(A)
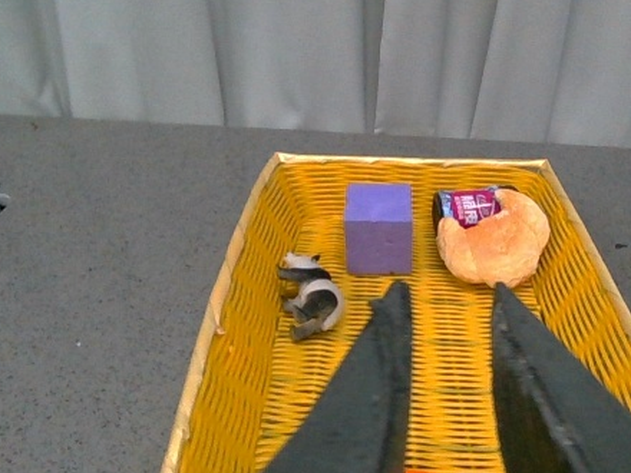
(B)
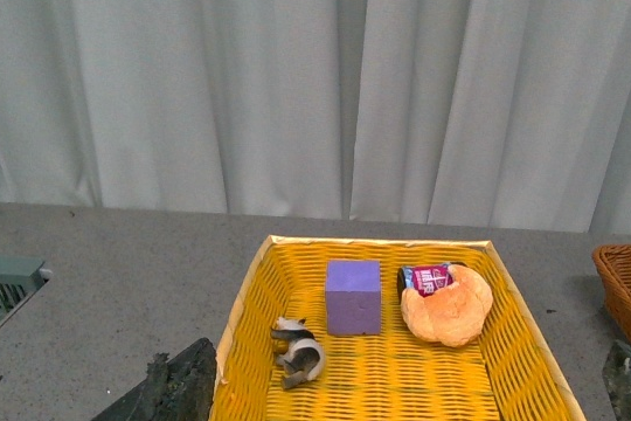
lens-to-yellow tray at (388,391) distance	0.44m
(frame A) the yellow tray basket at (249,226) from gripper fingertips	0.38m
